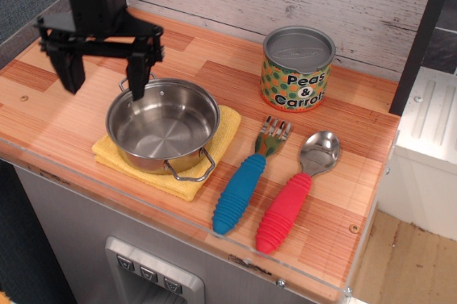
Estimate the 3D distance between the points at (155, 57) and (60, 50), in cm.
7.5
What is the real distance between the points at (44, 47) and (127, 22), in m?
0.074
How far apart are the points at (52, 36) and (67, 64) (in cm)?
2.5
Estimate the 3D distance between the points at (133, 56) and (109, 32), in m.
0.026
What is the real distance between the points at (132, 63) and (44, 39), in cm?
7.7
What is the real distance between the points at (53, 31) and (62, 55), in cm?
2.2
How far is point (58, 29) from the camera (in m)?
0.379
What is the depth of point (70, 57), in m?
0.402
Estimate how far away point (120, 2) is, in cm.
38.9
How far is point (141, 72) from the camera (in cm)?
38.8
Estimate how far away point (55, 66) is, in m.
0.398
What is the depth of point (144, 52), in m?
0.379
